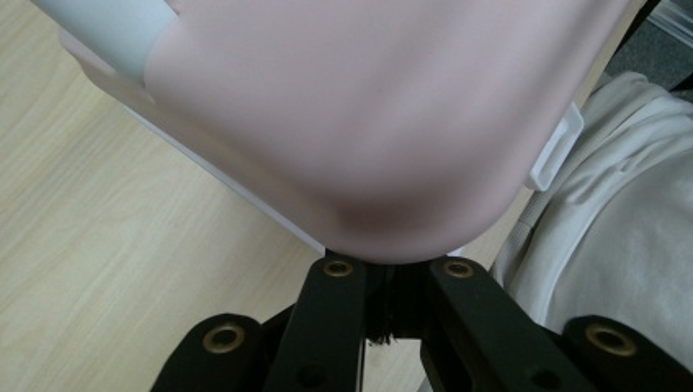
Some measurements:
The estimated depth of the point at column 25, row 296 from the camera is 24.1 centimetres.
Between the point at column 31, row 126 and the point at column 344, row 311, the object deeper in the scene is the point at column 31, row 126.
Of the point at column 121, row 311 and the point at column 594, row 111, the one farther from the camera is the point at column 594, row 111.
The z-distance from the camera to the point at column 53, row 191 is 25.5 centimetres.
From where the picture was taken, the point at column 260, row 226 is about 26.0 centimetres away.
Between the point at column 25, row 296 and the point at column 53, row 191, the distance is 7.3 centimetres.
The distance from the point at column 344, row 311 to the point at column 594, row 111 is 39.9 centimetres.
